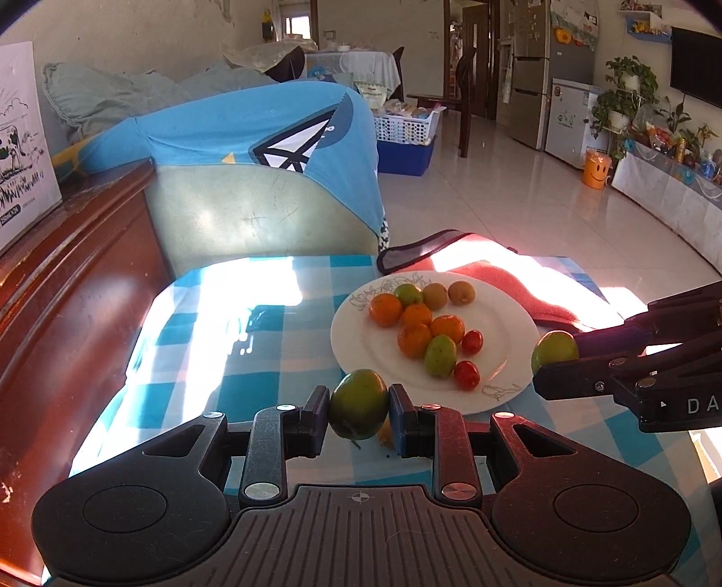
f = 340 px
Let me check the distance from the spot at pixel x=456, y=239 to the spot at pixel x=402, y=468. Give it in metres.
Answer: 0.30 m
Please tell me whether the spot at pixel x=456, y=239 or the spot at pixel x=238, y=63 is farther from the camera.
Answer: The spot at pixel x=238, y=63
The spot at pixel x=402, y=468 or the spot at pixel x=498, y=177, which one's closer?
Answer: The spot at pixel x=402, y=468
What's nearer the camera in this picture, the spot at pixel x=514, y=97 or the spot at pixel x=465, y=191?
Answer: The spot at pixel x=465, y=191
What is the distance between the camera and the spot at pixel x=559, y=61 in metres?
Answer: 1.91 m
For the log: distance between the spot at pixel x=498, y=177 and the spot at pixel x=238, y=63 in metres?
Answer: 1.65 m
